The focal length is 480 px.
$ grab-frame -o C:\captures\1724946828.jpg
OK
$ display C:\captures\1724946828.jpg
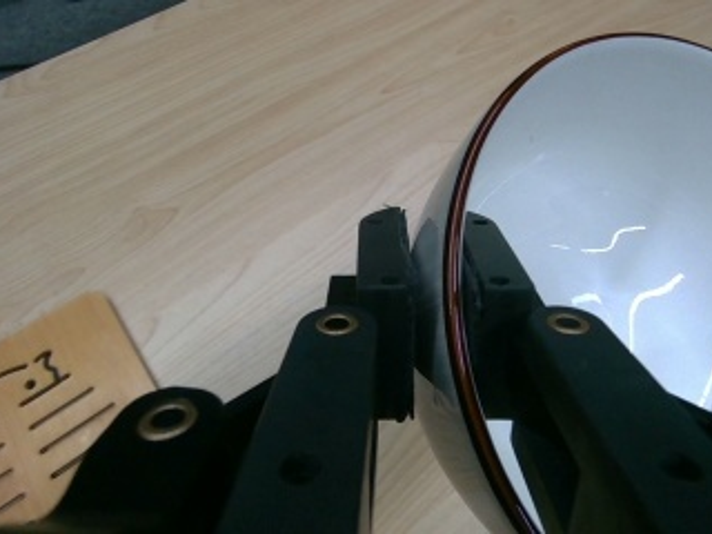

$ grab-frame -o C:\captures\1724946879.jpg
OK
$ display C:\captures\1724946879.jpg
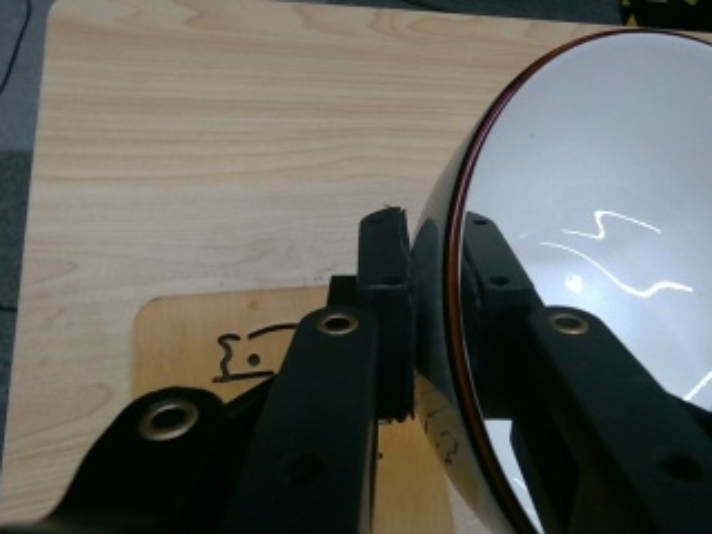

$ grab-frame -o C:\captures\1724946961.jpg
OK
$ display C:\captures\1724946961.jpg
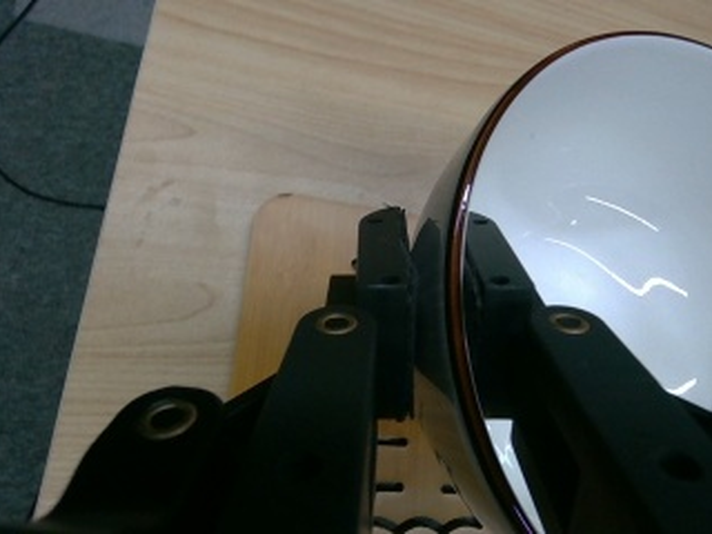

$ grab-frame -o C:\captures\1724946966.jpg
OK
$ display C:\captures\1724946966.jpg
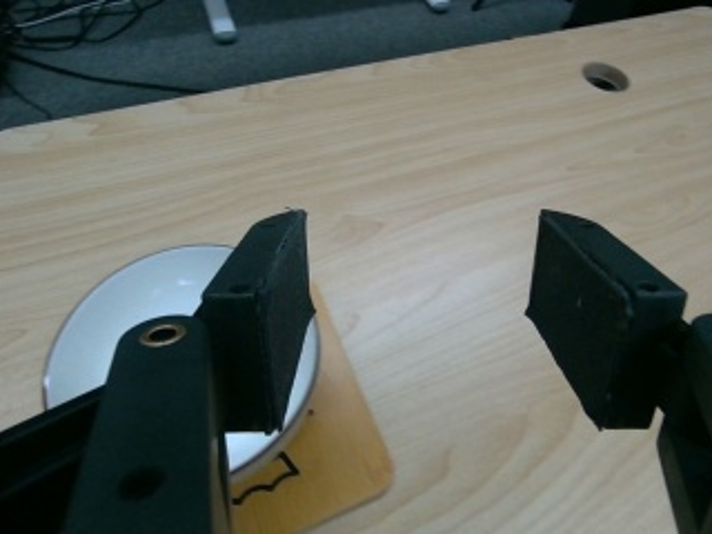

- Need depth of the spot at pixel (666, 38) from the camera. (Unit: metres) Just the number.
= 0.53
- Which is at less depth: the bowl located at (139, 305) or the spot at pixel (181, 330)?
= spot at pixel (181, 330)
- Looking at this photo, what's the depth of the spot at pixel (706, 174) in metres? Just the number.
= 0.40
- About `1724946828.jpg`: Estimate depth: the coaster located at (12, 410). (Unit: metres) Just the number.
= 0.28
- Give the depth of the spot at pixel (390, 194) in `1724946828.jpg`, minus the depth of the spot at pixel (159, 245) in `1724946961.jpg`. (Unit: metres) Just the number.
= 0.15
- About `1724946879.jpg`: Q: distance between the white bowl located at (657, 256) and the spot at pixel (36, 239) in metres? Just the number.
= 0.28
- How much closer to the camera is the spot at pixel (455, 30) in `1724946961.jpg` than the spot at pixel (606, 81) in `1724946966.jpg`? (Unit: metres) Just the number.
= 0.24
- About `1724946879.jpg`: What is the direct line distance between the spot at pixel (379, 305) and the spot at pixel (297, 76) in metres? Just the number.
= 0.27
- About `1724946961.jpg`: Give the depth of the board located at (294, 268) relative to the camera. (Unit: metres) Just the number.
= 0.19
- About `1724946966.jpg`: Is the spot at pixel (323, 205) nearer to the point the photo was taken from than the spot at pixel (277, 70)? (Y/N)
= Y
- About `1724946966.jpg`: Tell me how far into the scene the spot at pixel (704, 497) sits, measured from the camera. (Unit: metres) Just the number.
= 0.06
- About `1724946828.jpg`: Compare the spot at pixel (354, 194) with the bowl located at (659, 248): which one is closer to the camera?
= bowl located at (659, 248)
